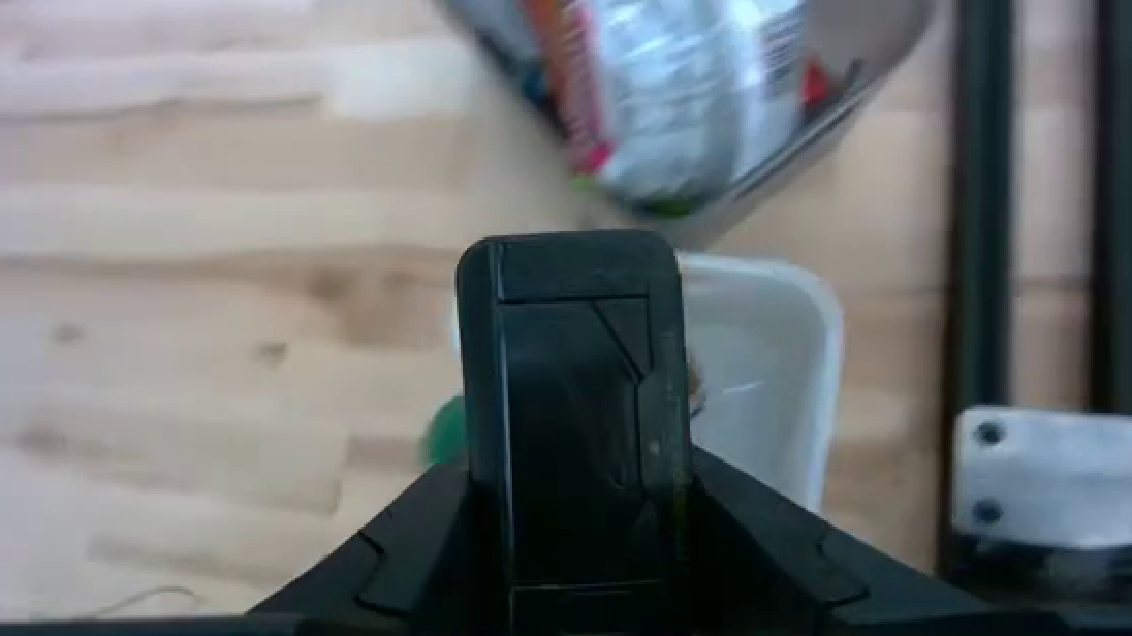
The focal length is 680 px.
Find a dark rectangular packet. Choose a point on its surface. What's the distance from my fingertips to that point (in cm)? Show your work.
Where the fingertips would meet: pixel (587, 483), depth ~ 10.9 cm
Dark rectangular packet: pixel (571, 416), depth ~ 8.9 cm
Forward = object depth - fingertip depth = 8.9 - 10.9 = -2.0 cm
Right of the fingertips ~ -0.4 cm
Down from the fingertips ~ -1.2 cm
Straight-line distance = sqrt(forward**2 + right**2 + down**2) = sqrt((-2.0)**2 + (-0.4)**2 + (-1.2)**2) = 2.4 cm
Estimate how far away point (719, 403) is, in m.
0.307
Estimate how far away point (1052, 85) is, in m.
0.294
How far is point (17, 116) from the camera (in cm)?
44.5
